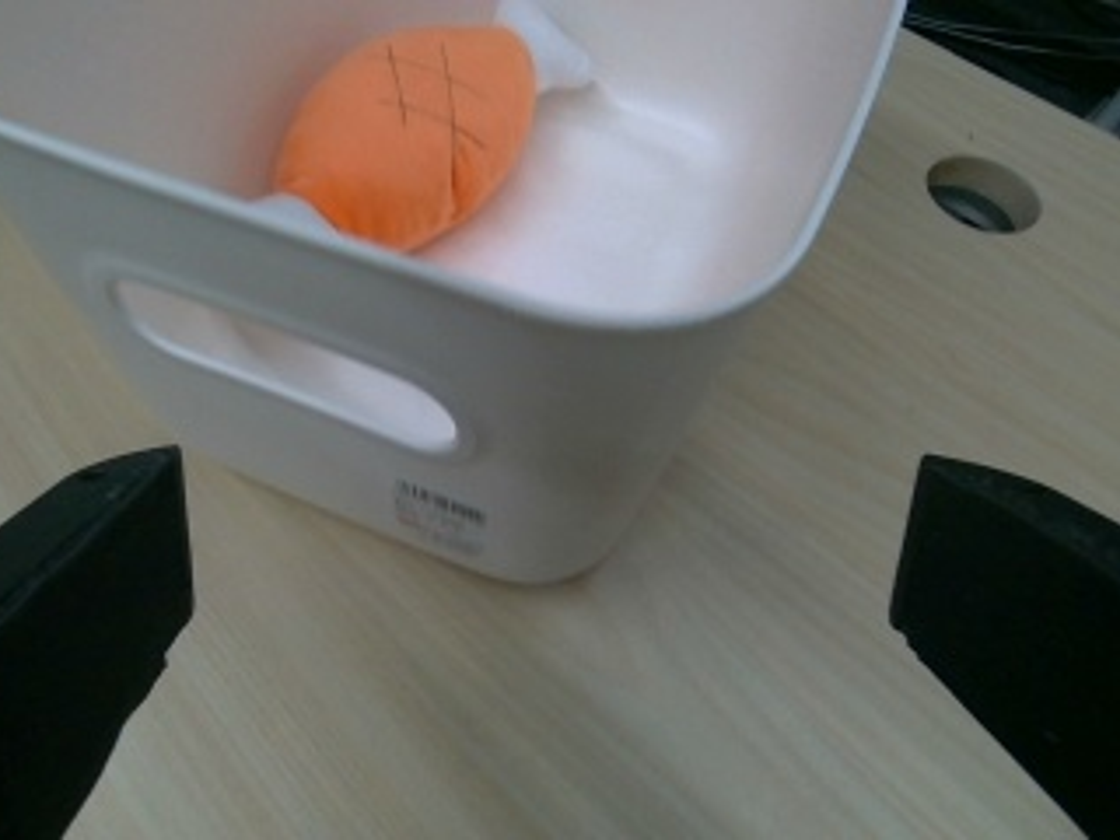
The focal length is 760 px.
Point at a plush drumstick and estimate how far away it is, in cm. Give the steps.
Location: (407, 138)
Edges: (356, 50), (495, 189)
Span in pixels = √((495 - 356)² + (189 - 50)²) = 197 px
True span ≈ 7.3 cm
Depth = focal length × true span / span in pixels = 760 × 7.3 / 197 = 28.2 cm
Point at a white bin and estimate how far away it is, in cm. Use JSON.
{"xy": [456, 386], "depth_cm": 14.3}
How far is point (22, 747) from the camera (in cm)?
6.1
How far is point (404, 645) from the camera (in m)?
0.236
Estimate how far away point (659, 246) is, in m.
0.315
